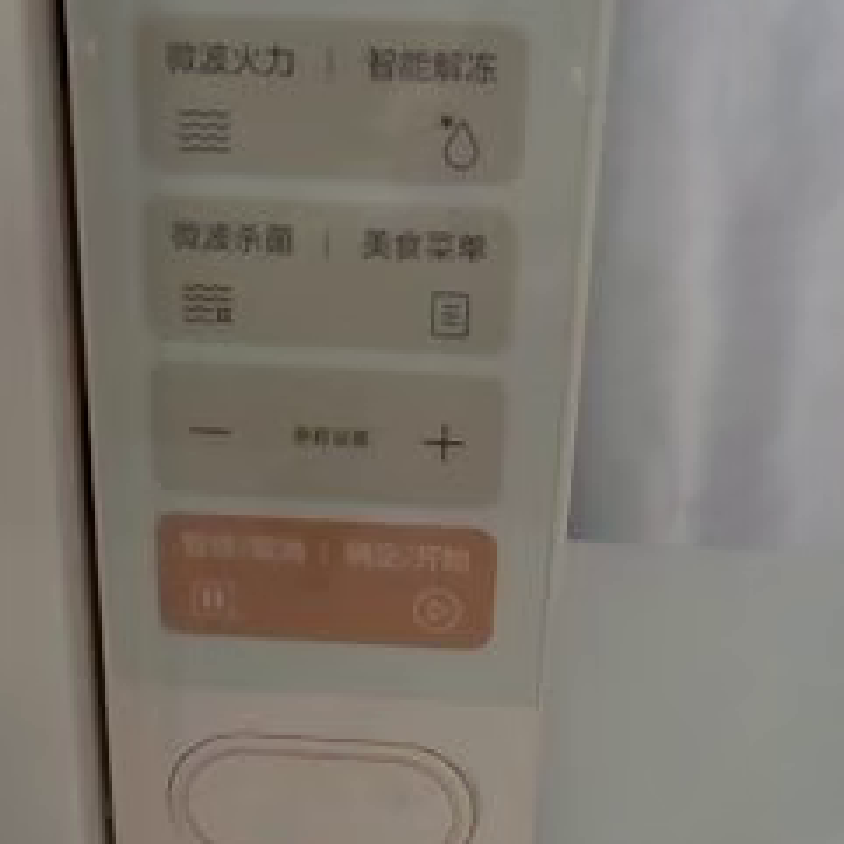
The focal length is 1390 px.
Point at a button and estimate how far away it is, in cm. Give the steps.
Pixel: (341, 807)
Opposite edges: (172, 795), (473, 816)
Apparent size = sqrt((473 - 172)^2 + (816 - 795)^2) = 302 px
Physical size: about 5.7 cm
Distance = focal length * physical size / apparent size = 1390 * 5.7 / 302 = 26.2 cm
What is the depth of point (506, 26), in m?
0.200
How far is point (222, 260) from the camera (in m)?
0.217
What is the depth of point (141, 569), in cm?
24.1
